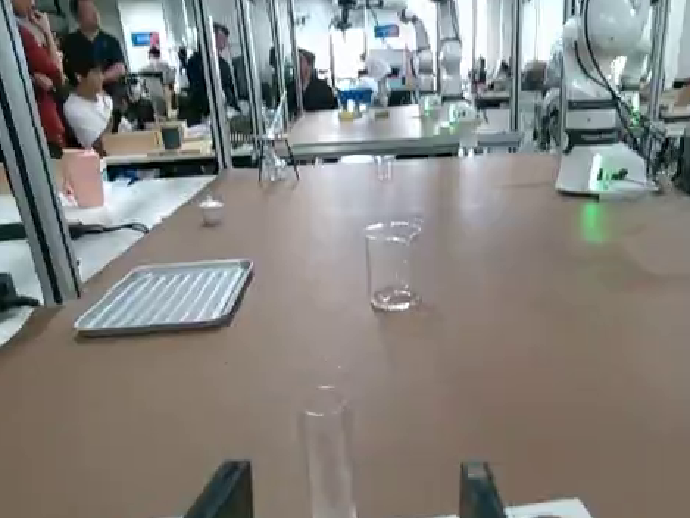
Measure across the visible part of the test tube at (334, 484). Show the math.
Real size ≈ 1.6 cm
Edge pixels: (309, 486), (351, 483)
Size in the image = sqrt((351 - 309)^2 + (486 - 483)^2) = 42 px
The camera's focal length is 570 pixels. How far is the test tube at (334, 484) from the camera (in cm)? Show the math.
Depth = focal length * real size / size in the image = 570 * 1.6 / 42 = 21.7 cm
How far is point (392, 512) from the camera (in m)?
0.400
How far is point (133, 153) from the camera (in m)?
2.686
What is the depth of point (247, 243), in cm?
106.9
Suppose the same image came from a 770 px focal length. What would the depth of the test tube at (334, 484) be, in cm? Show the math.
Depth = focal length * real size / size in the image = 770 * 1.6 / 42 = 29.3 cm
